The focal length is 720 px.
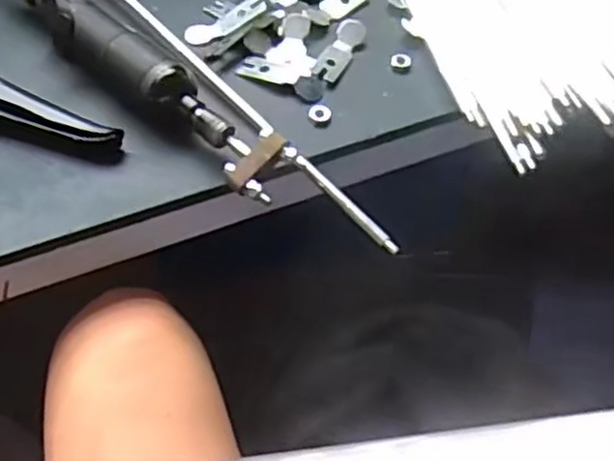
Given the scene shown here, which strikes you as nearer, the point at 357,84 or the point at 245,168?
the point at 245,168

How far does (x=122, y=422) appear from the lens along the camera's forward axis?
403 millimetres

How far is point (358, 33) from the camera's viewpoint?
530 mm

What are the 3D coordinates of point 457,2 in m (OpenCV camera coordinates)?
(0.112, -0.171, 0.556)

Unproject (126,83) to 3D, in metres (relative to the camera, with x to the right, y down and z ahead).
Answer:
(-0.116, -0.094, 0.453)

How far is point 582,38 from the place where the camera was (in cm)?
53.0

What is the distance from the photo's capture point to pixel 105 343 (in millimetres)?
421

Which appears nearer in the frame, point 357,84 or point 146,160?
point 146,160

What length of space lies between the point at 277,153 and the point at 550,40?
23.1 centimetres

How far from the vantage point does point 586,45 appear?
1.723ft

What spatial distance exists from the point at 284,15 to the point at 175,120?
0.131 metres

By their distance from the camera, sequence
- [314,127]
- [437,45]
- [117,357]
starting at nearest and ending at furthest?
[117,357], [314,127], [437,45]

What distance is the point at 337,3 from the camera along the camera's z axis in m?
0.548

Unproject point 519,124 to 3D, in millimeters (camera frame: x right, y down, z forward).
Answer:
(136, -68, 483)

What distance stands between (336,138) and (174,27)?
152 mm

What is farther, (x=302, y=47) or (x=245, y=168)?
(x=302, y=47)

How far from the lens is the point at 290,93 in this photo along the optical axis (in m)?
0.494

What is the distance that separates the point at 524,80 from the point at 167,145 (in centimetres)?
24.8

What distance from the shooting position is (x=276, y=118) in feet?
1.569

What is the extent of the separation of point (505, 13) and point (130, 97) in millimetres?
284

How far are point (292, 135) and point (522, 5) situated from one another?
0.214m

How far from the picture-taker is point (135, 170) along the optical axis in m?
0.448

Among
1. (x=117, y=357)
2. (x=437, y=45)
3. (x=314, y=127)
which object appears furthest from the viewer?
(x=437, y=45)
